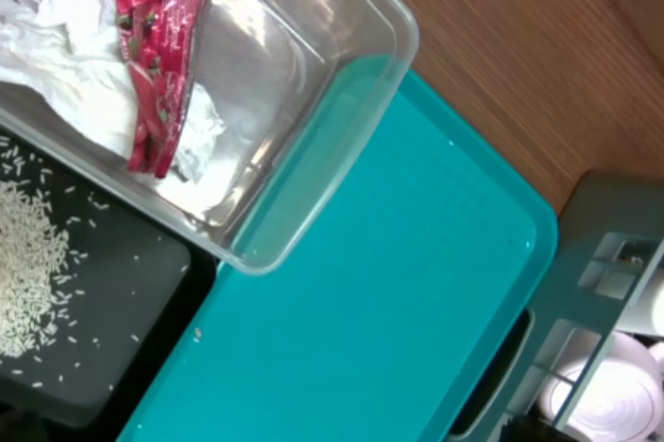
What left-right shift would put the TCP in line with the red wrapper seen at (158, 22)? left by 0.070 meters
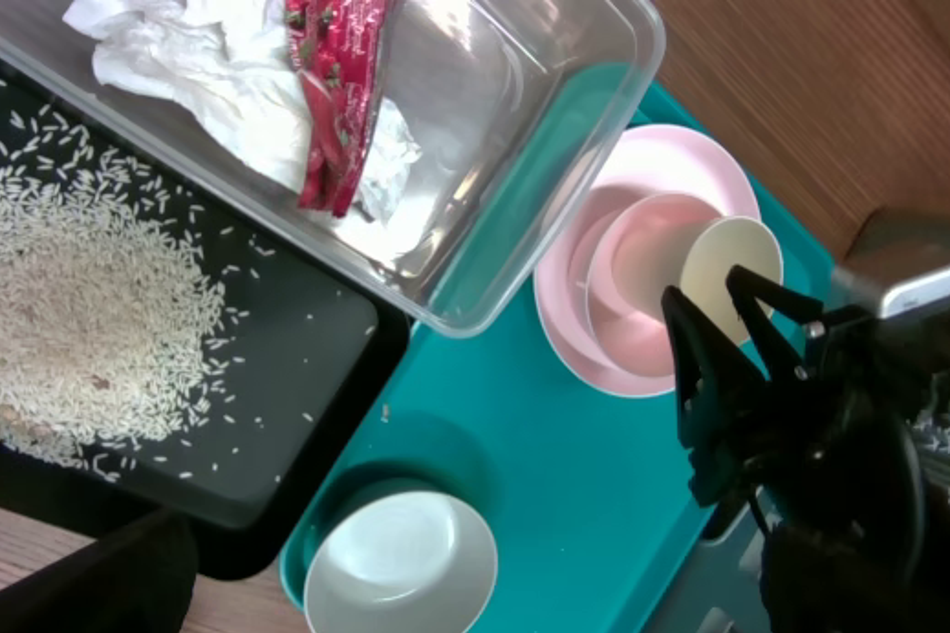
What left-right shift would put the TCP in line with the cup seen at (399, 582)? left by 0.057 meters
